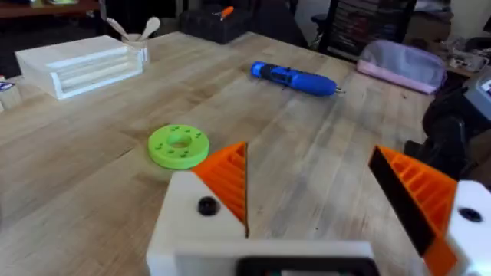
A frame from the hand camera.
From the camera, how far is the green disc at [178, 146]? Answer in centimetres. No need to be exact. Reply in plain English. The green disc at [178, 146] lies at roughly 44cm from the camera.
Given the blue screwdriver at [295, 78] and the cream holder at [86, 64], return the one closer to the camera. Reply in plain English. Between the blue screwdriver at [295, 78] and the cream holder at [86, 64], the one that comes first in depth is the cream holder.
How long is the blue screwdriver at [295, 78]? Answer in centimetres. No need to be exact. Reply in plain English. The longest measurement of the blue screwdriver at [295, 78] is around 25cm.
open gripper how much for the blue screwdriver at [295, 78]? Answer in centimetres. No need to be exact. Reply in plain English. The width across the blue screwdriver at [295, 78] works out to 4cm.
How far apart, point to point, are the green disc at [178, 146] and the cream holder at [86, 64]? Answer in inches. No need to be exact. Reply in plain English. The estimated distance from the cream holder at [86, 64] to the green disc at [178, 146] is 11in.
